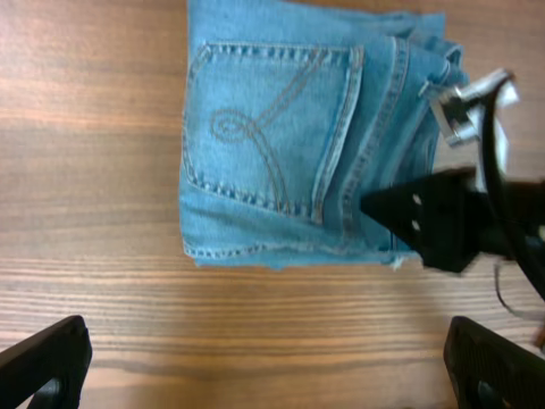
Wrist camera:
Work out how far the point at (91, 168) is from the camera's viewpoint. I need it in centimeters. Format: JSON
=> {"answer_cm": 32.5}
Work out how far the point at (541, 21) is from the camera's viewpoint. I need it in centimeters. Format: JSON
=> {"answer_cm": 35.6}
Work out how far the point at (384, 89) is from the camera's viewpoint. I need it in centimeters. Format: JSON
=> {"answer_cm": 28.7}
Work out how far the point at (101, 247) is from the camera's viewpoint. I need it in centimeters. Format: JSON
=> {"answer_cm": 34.5}
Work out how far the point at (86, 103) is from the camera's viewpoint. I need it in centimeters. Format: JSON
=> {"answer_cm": 31.1}
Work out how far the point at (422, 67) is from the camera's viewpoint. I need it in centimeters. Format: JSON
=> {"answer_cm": 27.7}
